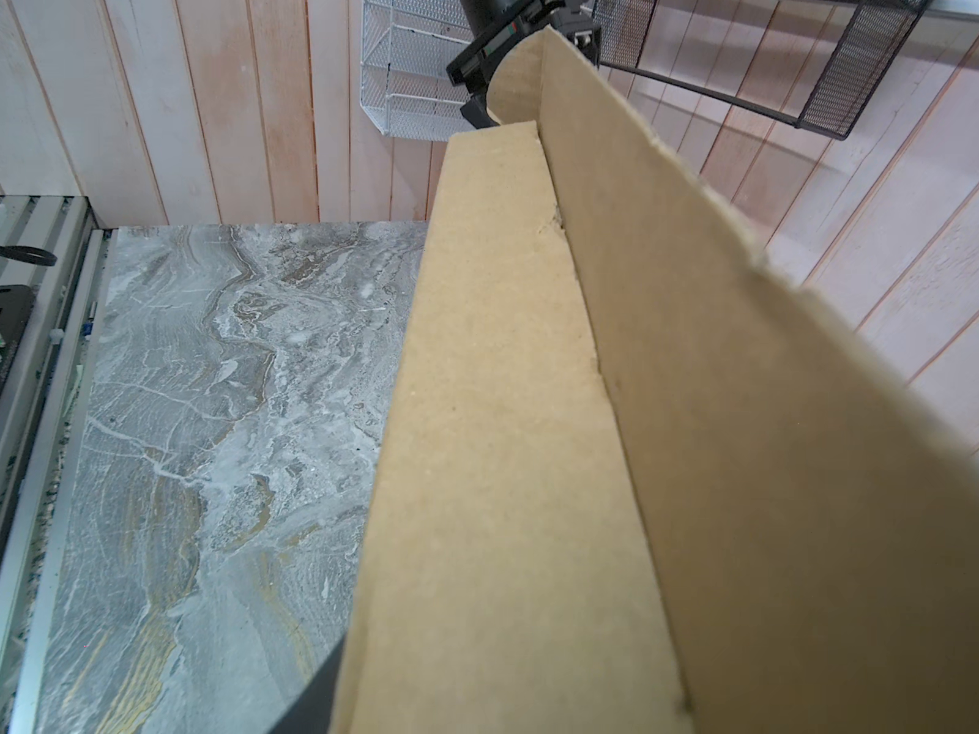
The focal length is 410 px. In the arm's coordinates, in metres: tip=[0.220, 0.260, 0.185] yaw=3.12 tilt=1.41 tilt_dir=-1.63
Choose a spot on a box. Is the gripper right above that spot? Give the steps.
Box: pixel (487, 445)
Spot straight below the gripper: (500, 593)
Offset right in the picture ~ -0.010 m
Offset up in the picture ~ 0.008 m
Picture right, in the arm's axes = (cos(yaw), sin(yaw)) = (cos(3.12), sin(3.12)) = (-1.000, 0.022)
Picture up, in the arm's axes = (-sin(yaw), cos(yaw)) = (-0.022, -1.000)
Move = offset right * picture right + offset up * picture up = -0.010 * (-1.000, 0.022) + 0.008 * (-0.022, -1.000) = (0.010, -0.008) m
New position = tip + move = (0.220, 0.260) + (0.010, -0.008) = (0.230, 0.252) m
Distance to move = sqrt(0.010**2 + (-0.008)**2) = 0.013 m
Lined up (within 0.02 m)? 0.013 < 0.02, so yes
